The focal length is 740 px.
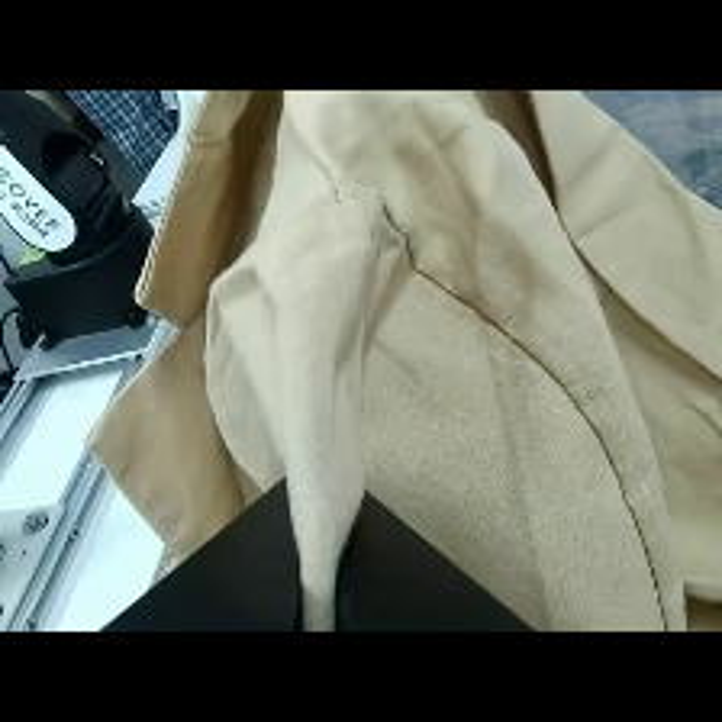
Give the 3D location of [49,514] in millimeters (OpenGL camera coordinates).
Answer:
(-196, -85, -550)

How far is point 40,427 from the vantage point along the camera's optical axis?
2.187 ft

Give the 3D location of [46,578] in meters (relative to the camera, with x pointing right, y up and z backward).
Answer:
(-0.182, -0.122, -0.507)

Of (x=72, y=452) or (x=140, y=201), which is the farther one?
(x=140, y=201)

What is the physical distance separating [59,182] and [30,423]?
217 mm

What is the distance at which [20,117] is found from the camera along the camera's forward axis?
1.983ft

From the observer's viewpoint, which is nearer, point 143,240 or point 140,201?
point 143,240

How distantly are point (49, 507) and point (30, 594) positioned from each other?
0.08 meters

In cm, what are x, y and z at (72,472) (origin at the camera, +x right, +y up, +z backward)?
(-19.2, -5.7, -59.0)

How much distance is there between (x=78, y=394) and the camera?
0.68 metres

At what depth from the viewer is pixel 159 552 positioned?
48.5 centimetres

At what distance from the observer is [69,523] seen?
1.770 feet

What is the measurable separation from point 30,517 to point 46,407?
0.16 meters

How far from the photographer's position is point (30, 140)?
611 millimetres

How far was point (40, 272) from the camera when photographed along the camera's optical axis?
0.71m

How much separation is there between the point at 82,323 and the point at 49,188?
149 millimetres

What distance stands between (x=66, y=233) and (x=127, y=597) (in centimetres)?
35.0

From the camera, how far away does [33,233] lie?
662 mm

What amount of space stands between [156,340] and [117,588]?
26.6cm

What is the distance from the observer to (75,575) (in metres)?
0.50
